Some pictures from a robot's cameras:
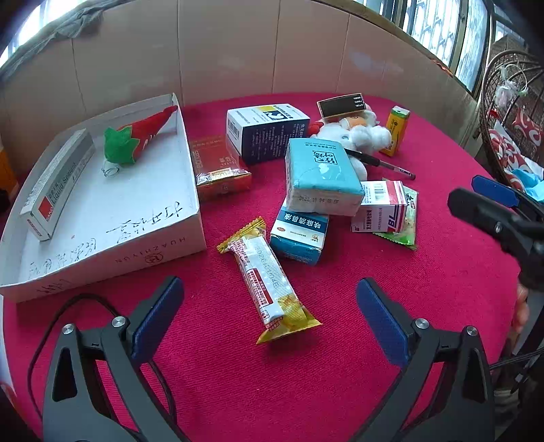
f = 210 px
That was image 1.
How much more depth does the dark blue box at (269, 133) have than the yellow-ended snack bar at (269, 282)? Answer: ~0.080 m
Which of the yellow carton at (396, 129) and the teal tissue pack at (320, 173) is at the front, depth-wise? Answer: the teal tissue pack
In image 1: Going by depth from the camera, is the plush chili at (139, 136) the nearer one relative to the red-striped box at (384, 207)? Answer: nope
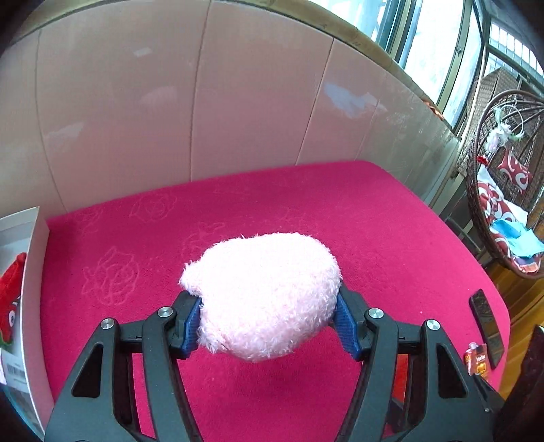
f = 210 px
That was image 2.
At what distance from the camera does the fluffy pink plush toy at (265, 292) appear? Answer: ~0.085 m
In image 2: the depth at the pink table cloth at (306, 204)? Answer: ~0.310 m
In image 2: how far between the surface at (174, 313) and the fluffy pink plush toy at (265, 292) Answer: ~0.040 m
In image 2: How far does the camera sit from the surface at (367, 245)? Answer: ~0.274 m
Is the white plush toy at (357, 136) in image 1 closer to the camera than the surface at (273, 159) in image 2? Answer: yep
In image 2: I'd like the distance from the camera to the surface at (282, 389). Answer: ~0.131 m
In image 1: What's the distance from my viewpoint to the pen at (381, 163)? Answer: ~0.213 m
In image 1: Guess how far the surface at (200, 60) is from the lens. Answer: ~0.283 m
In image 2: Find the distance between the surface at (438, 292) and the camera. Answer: ~0.234 m
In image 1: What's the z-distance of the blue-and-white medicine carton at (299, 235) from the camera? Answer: ~0.140 m
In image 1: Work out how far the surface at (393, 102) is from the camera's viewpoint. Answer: ~0.520 m
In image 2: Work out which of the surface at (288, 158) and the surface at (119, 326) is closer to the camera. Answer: the surface at (119, 326)
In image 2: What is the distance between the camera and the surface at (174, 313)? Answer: ~0.076 m
